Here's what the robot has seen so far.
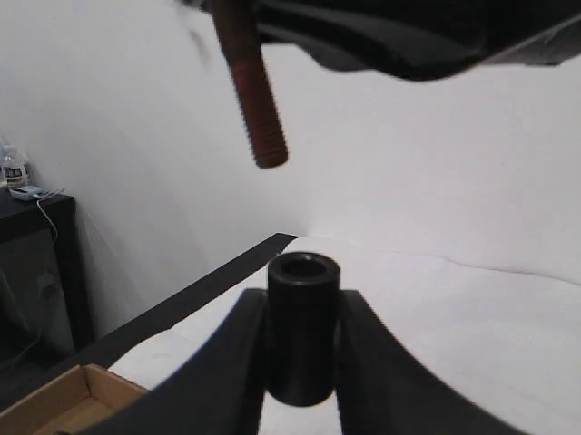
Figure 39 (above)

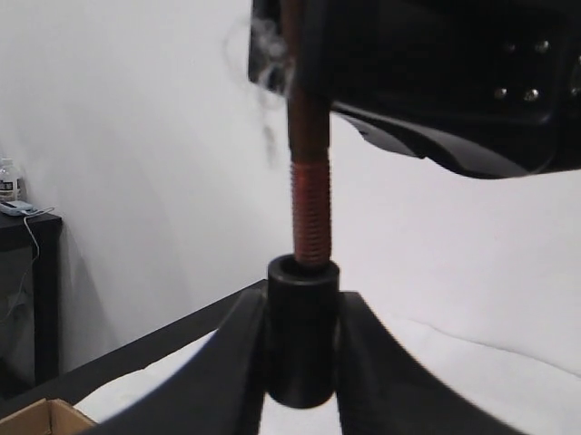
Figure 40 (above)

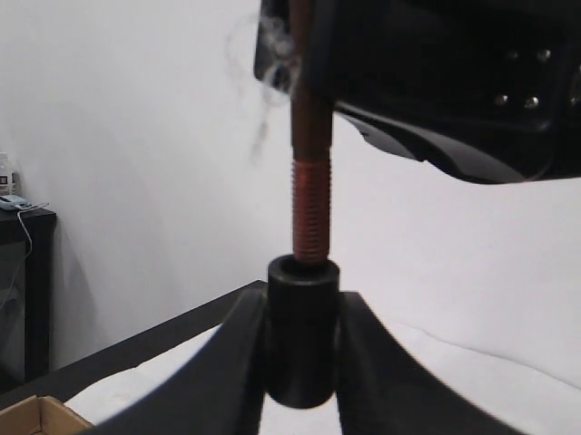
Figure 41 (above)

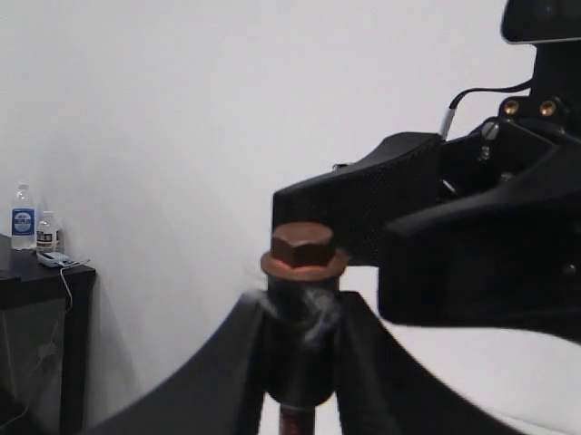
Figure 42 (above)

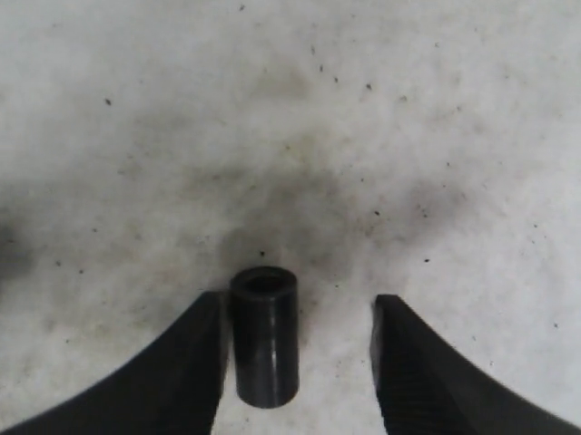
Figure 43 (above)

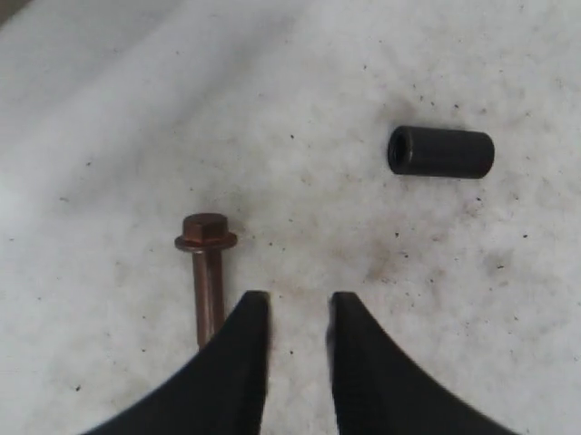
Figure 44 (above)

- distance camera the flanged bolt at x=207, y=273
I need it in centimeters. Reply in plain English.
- Maybe 14.8 centimetres.
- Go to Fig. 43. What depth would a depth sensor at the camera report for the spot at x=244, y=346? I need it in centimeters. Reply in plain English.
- I'd estimate 11.3 centimetres.
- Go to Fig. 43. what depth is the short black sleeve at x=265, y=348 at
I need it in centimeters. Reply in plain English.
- Roughly 11.2 centimetres from the viewpoint.
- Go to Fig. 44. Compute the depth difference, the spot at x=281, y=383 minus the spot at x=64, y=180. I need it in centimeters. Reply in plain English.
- The spot at x=281, y=383 is 2.4 centimetres farther back.
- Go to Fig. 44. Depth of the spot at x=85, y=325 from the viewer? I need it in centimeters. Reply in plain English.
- About 15.2 centimetres.
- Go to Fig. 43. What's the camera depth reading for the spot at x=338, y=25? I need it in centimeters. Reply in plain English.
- The spot at x=338, y=25 sits about 11.3 centimetres away.
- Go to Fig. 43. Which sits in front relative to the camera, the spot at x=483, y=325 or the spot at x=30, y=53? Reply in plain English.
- The spot at x=30, y=53 is closest.
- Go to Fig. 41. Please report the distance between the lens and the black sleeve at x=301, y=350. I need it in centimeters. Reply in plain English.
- Maybe 10.3 centimetres.
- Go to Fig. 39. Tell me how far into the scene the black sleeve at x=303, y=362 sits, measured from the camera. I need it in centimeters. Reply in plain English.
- The depth is 10.5 centimetres.
